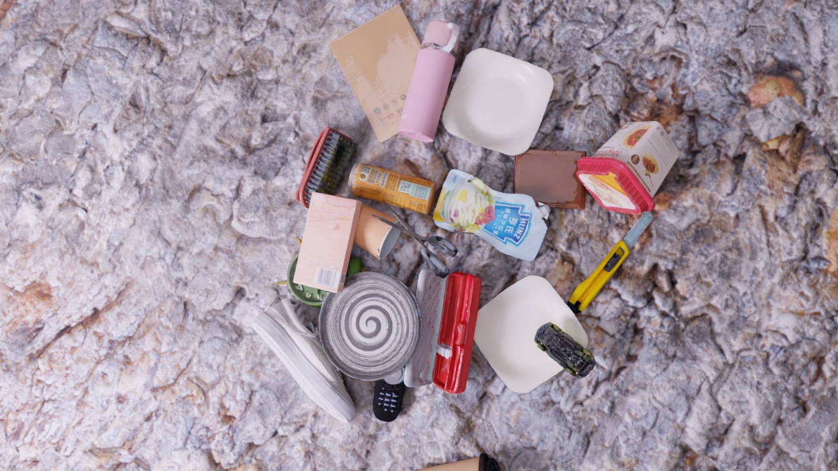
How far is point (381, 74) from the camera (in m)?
1.069
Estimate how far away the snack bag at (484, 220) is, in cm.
102.1
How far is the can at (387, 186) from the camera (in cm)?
104.0
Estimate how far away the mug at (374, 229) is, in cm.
104.0
